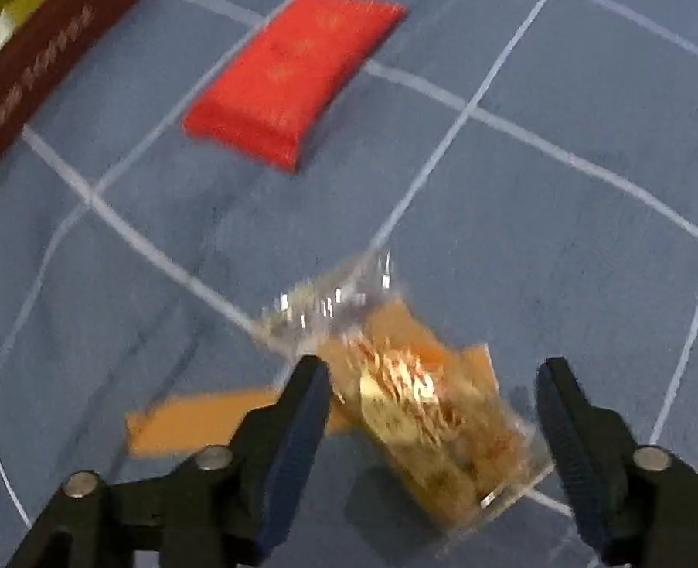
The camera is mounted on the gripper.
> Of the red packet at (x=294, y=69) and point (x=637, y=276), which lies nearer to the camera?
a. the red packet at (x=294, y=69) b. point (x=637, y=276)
b. point (x=637, y=276)
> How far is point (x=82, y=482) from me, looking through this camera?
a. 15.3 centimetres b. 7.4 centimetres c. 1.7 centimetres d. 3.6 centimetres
b. 7.4 centimetres
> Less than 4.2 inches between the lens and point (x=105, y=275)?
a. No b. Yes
a. No
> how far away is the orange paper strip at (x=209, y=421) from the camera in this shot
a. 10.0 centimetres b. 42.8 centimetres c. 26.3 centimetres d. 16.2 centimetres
d. 16.2 centimetres
